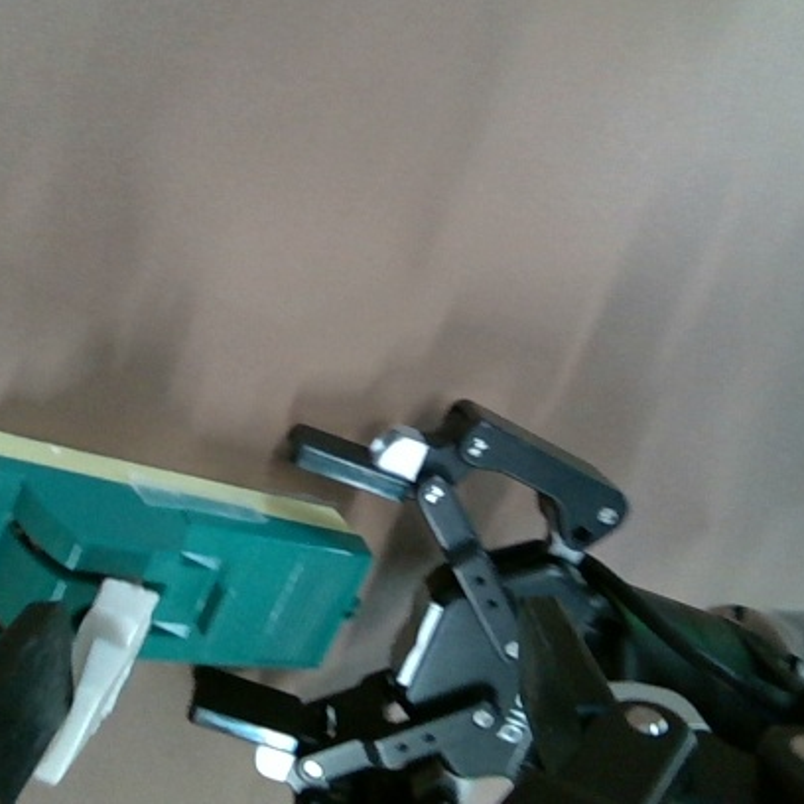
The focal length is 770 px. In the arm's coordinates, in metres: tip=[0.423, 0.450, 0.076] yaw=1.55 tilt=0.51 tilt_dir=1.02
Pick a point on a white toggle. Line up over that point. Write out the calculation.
White toggle: pixel (115, 625)
Where the gripper would land: (190, 443)
Offset right in the image ≈ -0.035 m
Offset up in the image ≈ -0.009 m
Image right, in the arm's axes = (cos(yaw), sin(yaw)) = (cos(1.55), sin(1.55)) = (0.021, 1.000)
Image up, in the arm's axes = (-sin(yaw), cos(yaw)) = (-1.000, 0.021)
Move = offset right × image right + offset up × image up = -0.035 × (0.021, 1.000) + (-0.009) × (-1.000, 0.021) = (0.008, -0.035) m
Goal = tip + move = (0.423, 0.450) + (0.008, -0.035) = (0.431, 0.415) m
Length of the move = √(0.008² + (-0.035)²) = 0.036 m
Already lined up (within 0.02 m)? 0.036 ≥ 0.02, so no
